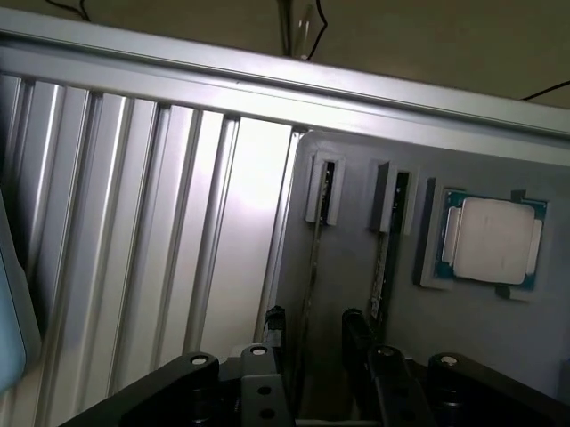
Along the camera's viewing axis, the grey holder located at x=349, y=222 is 19.1 cm out.
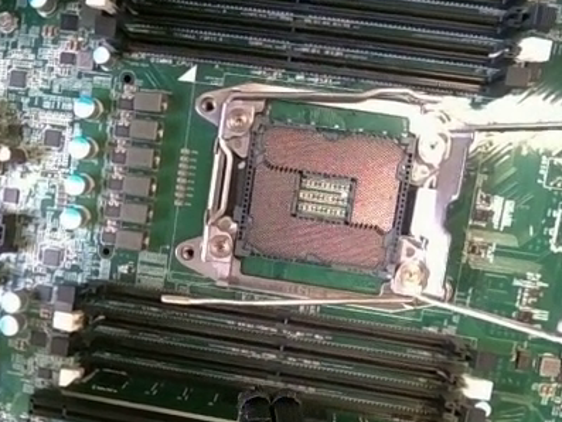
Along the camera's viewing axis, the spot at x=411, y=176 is 20.8 cm out.
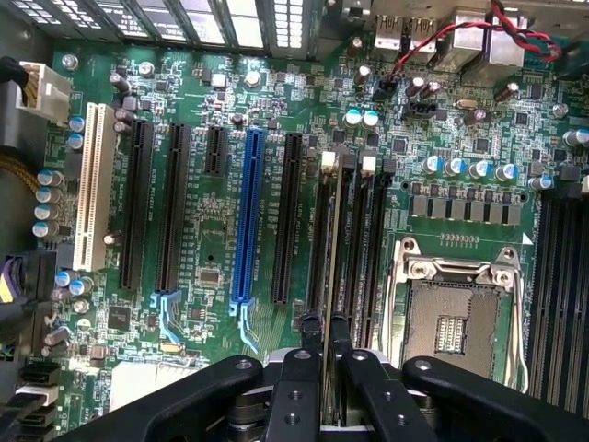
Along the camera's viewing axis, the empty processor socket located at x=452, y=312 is 19.8 cm out.
